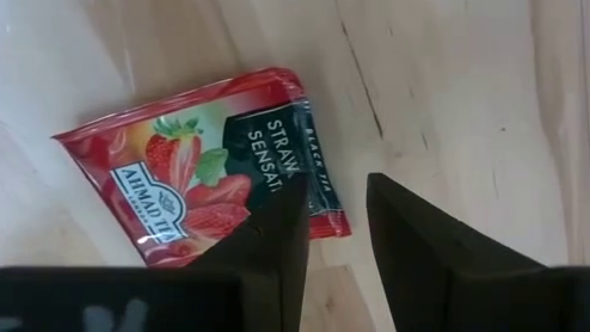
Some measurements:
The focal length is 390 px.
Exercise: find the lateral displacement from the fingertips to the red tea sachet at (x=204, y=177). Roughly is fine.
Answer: Approximately 4 centimetres to the left.
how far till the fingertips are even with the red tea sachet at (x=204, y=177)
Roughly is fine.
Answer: Estimated 1 centimetre.
